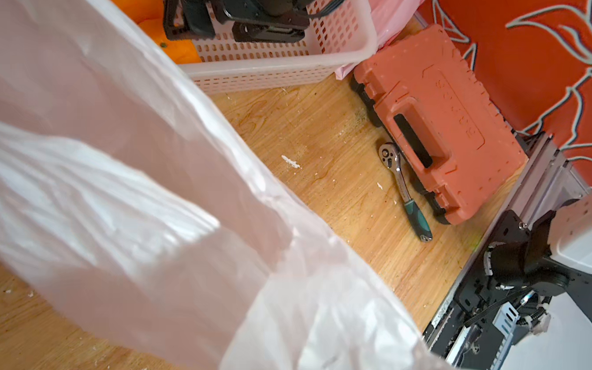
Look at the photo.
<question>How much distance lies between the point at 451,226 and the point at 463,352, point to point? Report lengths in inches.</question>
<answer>6.9 inches</answer>
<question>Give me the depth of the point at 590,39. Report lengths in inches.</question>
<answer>17.8 inches</answer>
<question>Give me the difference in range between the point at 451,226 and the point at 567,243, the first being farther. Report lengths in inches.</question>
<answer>5.6 inches</answer>
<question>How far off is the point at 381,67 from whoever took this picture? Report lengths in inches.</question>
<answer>17.0 inches</answer>
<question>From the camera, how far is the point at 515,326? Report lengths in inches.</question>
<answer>17.0 inches</answer>
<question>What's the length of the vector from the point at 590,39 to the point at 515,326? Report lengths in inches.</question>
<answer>17.9 inches</answer>
